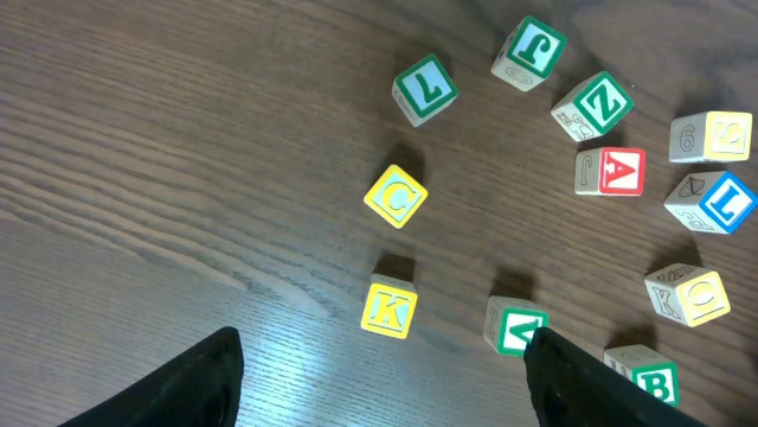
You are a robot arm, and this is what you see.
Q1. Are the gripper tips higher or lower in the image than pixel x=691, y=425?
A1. The gripper tips are higher in the image.

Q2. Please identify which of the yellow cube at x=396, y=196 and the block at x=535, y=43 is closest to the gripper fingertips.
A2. It would be the yellow cube.

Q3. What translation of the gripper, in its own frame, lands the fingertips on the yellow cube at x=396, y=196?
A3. The gripper should go 0.9 cm right, 2.3 cm down and 14.8 cm forward.

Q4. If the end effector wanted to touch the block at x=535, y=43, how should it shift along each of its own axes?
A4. Measured from the fingertips in the gripper's frame, the block at x=535, y=43 lies 9.6 cm right, 6.3 cm up and 19.0 cm forward.

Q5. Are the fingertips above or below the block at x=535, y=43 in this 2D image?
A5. The fingertips appear below the block at x=535, y=43 in the 2D image.

